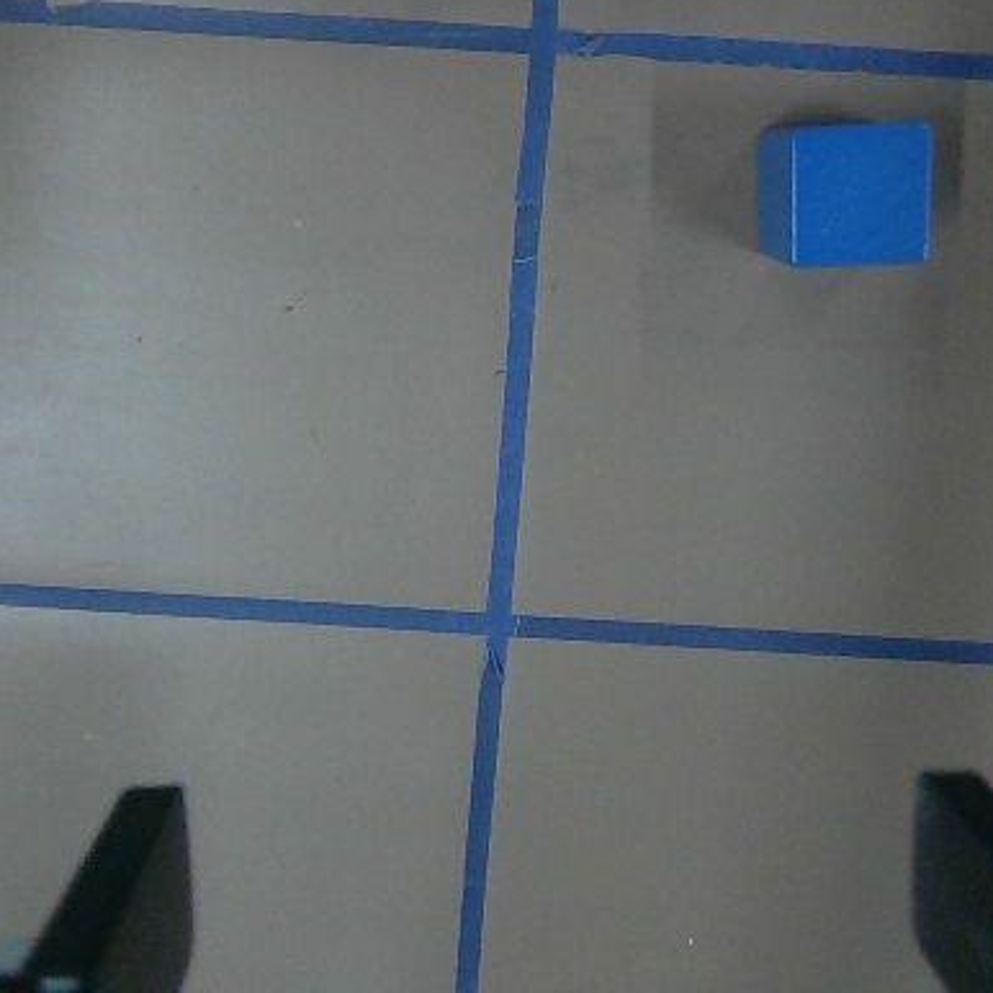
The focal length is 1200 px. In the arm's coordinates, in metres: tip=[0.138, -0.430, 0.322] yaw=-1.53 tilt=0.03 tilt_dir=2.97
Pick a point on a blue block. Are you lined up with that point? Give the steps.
Blue block: at (842, 189)
Where the gripper would land: (496, 416)
Gap right in the image ≈ 0.121 m
Gap up in the image ≈ 0.086 m
Image right, in the arm's axes = (cos(yaw), sin(yaw)) = (cos(-1.53), sin(-1.53)) = (0.041, -0.999)
Image up, in the arm's axes = (-sin(yaw), cos(yaw)) = (0.999, 0.041)
Move = gap right × image right + gap up × image up = 0.121 × (0.041, -0.999) + 0.086 × (0.999, 0.041) = (0.091, -0.117) m
Goal = tip + move = (0.138, -0.430) + (0.091, -0.117) = (0.229, -0.547) m
Length of the move = √(0.091² + (-0.117)²) = 0.148 m
Lined up (within 0.02 m)? 0.148 ≥ 0.02, so no
